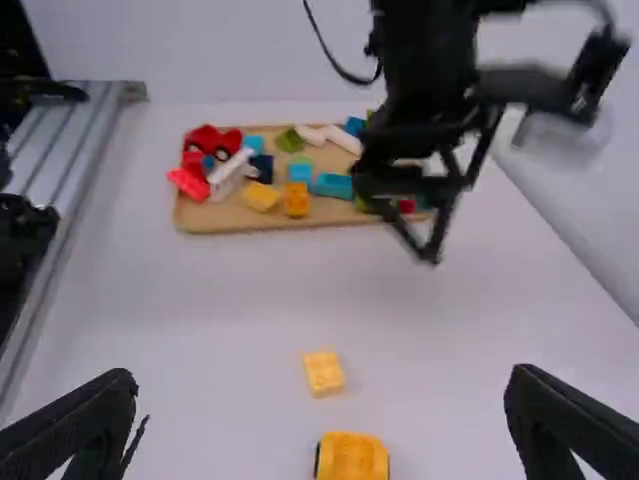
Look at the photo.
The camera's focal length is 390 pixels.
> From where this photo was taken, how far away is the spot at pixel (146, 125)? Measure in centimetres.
70.7 cm
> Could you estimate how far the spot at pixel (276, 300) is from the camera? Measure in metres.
0.453 m
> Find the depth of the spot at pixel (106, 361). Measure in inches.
15.2 in
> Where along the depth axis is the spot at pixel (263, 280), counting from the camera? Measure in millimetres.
474 mm
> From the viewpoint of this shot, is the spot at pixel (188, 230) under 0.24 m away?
no
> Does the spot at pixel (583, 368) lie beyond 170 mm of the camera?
yes
